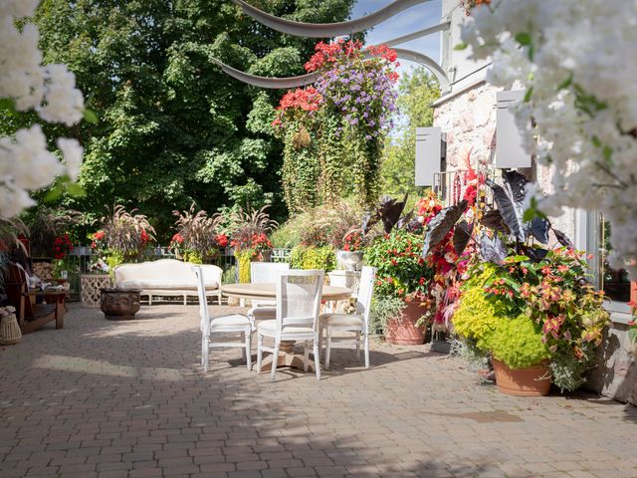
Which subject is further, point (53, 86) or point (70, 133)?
point (70, 133)

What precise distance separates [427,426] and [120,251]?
33.7 feet

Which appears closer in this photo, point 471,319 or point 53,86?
point 53,86

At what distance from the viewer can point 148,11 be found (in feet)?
61.1

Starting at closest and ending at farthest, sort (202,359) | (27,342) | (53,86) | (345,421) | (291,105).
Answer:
(53,86) → (345,421) → (202,359) → (27,342) → (291,105)

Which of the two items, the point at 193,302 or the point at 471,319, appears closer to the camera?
the point at 471,319

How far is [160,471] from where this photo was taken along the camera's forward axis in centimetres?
364

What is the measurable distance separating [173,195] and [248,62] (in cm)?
430

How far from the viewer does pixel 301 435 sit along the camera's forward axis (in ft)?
14.2

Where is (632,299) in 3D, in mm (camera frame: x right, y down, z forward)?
(2558, 491, 5242)

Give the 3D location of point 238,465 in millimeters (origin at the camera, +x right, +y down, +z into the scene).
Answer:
(-466, 1318, 3746)

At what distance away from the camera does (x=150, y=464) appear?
12.3ft

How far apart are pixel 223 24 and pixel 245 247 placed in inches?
333

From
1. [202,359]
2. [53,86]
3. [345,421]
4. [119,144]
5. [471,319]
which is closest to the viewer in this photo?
[53,86]

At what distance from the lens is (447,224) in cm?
682

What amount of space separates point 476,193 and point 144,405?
3969 mm

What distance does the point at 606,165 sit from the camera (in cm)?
136

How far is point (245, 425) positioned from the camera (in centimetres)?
458

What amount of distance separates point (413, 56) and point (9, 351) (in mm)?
6645

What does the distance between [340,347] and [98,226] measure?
13.8 m

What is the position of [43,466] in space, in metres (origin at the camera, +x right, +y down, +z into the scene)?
(-1.59, 1.32, 3.72)

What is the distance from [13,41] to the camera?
1.50 metres

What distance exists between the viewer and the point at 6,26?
1.49 metres
